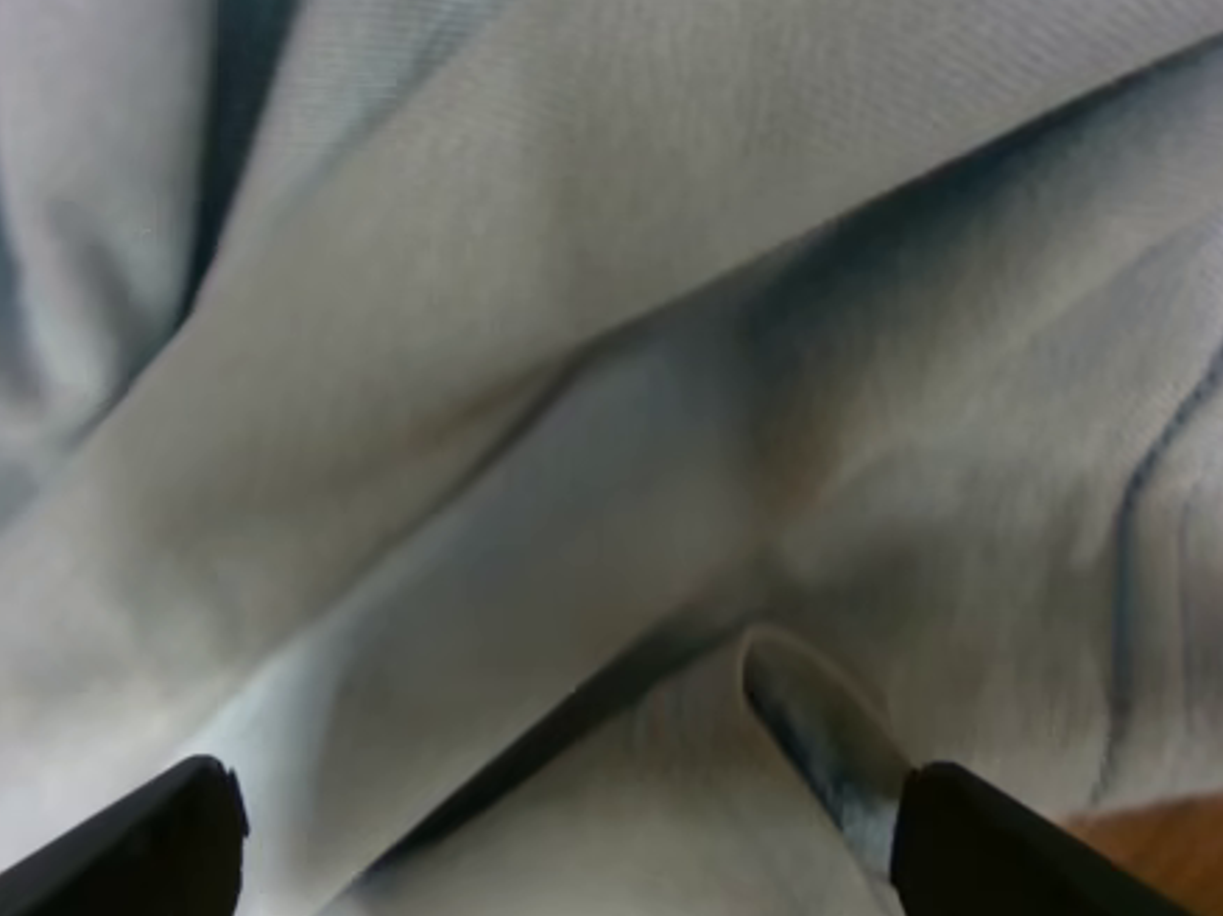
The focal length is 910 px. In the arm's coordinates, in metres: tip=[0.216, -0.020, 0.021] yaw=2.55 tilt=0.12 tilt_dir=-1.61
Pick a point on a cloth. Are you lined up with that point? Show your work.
Cloth: pixel (883, 286)
Spot straight below the gripper: (579, 679)
Error right in the image ~ 0.034 m
Error up in the image ~ 0.052 m
Image right, in the arm's axes = (cos(yaw), sin(yaw)) = (cos(2.55), sin(2.55)) = (-0.830, 0.558)
Image up, in the arm's axes = (-sin(yaw), cos(yaw)) = (-0.558, -0.830)
Move = error right * image right + error up * image up = 0.034 * (-0.830, 0.558) + 0.052 * (-0.558, -0.830) = (-0.057, -0.024) m
New position = tip + move = (0.216, -0.020) + (-0.057, -0.024) = (0.159, -0.044) m
Distance to move = sqrt((-0.057)**2 + (-0.024)**2) = 0.062 m
Lined up (within 0.02 m)? 0.062 >= 0.02, so no
